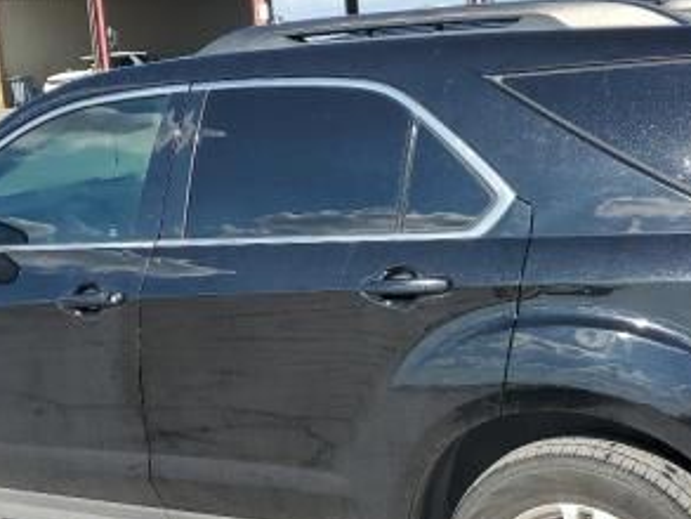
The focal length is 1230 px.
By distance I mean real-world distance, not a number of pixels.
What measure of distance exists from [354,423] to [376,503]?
23 cm

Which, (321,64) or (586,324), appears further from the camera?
(321,64)

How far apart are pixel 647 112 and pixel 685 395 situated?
69 centimetres

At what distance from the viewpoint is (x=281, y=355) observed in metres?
3.35

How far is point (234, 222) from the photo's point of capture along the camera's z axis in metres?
3.52

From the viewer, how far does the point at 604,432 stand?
299 centimetres

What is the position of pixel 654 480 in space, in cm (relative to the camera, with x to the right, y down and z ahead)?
(72, 51, 282)

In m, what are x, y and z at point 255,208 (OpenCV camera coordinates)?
(-0.25, -0.14, 3.50)

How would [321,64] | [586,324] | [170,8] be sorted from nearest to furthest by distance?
1. [586,324]
2. [321,64]
3. [170,8]

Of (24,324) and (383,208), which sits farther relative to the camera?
(24,324)

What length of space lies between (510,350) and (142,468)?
133 cm

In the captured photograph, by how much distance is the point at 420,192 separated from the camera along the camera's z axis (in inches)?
126

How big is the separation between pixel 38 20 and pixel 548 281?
47.4 meters

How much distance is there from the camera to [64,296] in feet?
12.3

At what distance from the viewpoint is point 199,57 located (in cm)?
380

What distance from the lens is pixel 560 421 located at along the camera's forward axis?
304 cm

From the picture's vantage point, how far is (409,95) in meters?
3.28

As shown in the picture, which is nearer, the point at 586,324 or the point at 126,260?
the point at 586,324

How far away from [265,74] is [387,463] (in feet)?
3.84

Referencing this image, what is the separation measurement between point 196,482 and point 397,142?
117cm

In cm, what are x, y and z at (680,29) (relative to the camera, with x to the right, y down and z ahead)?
(80, -55, 297)

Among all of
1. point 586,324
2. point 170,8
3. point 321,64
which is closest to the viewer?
point 586,324

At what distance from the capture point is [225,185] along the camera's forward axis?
140 inches
